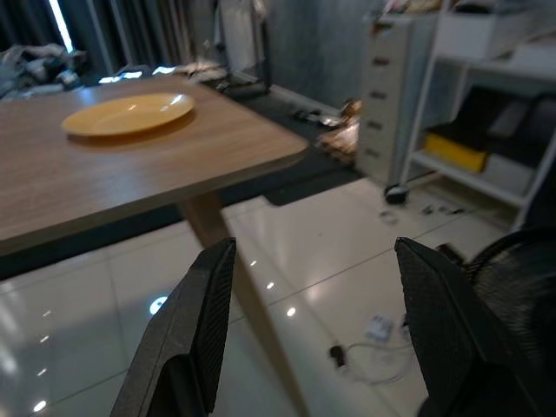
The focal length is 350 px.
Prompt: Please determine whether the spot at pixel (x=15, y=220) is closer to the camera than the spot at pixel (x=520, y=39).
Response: yes

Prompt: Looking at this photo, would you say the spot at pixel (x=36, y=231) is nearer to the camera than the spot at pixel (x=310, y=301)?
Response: yes

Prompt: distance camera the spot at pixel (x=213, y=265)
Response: 8.7 centimeters

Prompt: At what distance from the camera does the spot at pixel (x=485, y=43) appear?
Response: 115.7 centimeters

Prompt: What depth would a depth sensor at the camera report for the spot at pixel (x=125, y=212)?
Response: 34.7 centimeters

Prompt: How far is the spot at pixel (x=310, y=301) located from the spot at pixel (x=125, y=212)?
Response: 90.7 centimeters

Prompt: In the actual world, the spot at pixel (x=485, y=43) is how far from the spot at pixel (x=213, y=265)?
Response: 138.7 centimeters

